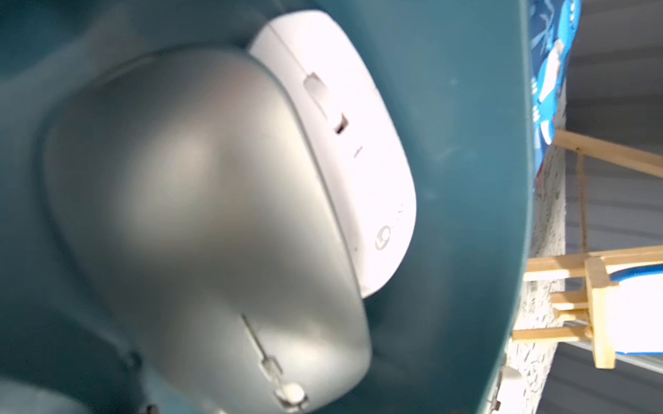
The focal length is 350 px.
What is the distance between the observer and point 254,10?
0.354 ft

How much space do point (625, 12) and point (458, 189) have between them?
41.7 centimetres

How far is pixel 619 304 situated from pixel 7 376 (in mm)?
382

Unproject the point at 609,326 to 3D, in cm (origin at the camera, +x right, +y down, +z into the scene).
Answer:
(22.0, 9.0, 30.3)

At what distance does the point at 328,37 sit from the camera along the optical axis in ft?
0.358

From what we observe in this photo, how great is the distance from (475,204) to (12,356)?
5.84 inches

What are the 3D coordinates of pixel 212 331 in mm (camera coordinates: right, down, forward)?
(-28, 27, 78)

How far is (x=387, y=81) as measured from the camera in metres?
0.126

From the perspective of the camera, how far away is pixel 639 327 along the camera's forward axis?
1.123ft

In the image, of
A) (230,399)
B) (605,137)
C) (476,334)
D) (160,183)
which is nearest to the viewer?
(160,183)

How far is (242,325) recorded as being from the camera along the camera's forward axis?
3.12 inches

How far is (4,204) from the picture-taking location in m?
0.066

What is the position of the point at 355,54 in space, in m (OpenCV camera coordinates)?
(0.007, -0.046, 0.119)

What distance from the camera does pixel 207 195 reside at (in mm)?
69

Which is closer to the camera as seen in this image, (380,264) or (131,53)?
(131,53)

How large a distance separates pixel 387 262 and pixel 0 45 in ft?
0.382

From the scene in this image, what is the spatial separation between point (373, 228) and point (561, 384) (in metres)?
0.869

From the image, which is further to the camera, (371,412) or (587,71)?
(587,71)

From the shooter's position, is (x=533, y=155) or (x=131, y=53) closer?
(x=131, y=53)

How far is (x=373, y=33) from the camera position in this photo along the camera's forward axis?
0.118 meters

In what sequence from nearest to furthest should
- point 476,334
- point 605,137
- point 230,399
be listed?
point 230,399, point 476,334, point 605,137

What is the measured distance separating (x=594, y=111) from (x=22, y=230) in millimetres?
599

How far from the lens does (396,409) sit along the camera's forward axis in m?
0.131
